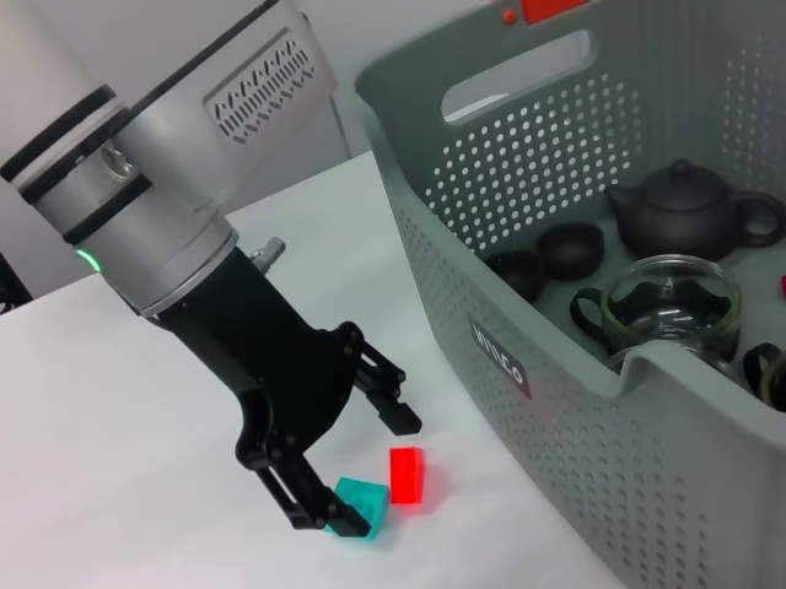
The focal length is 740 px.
Q: With axes x right, y down, z forward, give the vector in inches that goes from the camera to the dark teapot.
A: (7.2, -2.2, 19.2)
